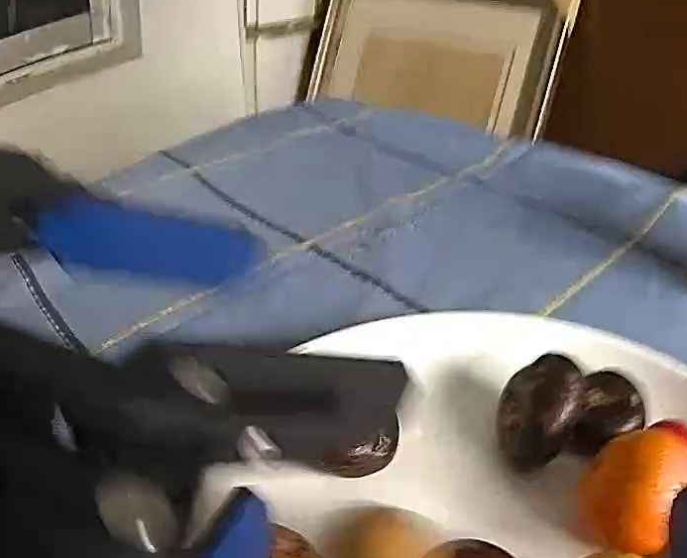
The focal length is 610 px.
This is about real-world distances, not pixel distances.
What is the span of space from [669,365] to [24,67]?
4.498 feet

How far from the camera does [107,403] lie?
6.9 centimetres

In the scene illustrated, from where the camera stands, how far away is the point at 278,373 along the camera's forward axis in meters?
0.092

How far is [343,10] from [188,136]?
497 mm

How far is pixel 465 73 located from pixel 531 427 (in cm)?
118.5

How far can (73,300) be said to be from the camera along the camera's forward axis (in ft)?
1.212

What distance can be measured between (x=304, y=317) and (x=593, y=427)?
173mm

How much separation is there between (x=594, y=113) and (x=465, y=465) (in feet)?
3.646

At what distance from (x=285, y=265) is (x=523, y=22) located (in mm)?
1016

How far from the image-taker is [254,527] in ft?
0.343

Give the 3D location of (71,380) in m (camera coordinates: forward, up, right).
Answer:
(0.070, -0.012, -0.034)

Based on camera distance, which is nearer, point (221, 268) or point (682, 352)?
point (221, 268)

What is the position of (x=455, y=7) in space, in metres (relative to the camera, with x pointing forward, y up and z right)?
(1.259, 0.613, 0.225)

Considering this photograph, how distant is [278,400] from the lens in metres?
0.091

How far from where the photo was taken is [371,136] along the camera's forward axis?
0.578 m

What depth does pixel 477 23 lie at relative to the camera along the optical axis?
48.54 inches

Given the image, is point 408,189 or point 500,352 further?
point 408,189

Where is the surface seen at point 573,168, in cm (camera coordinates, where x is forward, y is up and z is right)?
(50.2, 9.9, 19.7)

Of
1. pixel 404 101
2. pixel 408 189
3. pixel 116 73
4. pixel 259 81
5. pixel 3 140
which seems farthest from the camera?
pixel 259 81

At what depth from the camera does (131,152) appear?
137.3 cm

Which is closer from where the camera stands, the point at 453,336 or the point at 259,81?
the point at 453,336

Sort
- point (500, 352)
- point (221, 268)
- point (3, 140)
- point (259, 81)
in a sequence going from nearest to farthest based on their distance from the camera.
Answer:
point (221, 268)
point (500, 352)
point (3, 140)
point (259, 81)

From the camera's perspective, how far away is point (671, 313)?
333mm
